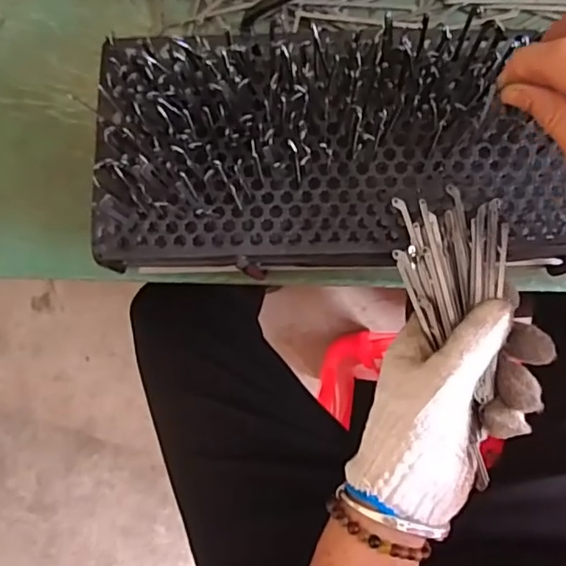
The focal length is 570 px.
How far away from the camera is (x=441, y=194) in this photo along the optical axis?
33.4cm

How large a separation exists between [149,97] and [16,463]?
0.98 meters

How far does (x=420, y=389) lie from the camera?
0.29m

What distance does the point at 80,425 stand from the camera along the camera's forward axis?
1053 mm

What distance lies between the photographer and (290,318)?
103.6cm

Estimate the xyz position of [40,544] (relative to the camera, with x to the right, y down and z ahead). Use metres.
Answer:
(-0.421, 0.457, 1.086)

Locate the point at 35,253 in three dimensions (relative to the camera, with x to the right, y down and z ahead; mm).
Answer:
(-186, -25, 456)

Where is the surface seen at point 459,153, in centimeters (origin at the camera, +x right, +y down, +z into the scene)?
(11.1, -8.1, 33.8)

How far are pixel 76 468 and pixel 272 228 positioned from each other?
0.88m

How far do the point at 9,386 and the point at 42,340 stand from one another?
0.398ft

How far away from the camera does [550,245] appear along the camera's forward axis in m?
0.34

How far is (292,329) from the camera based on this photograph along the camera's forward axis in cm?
103.7

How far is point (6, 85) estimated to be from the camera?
473 millimetres

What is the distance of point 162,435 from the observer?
1.783 ft

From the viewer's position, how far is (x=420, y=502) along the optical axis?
285 mm

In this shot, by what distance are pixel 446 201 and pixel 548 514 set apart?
257 millimetres

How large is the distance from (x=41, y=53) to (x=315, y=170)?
276 millimetres
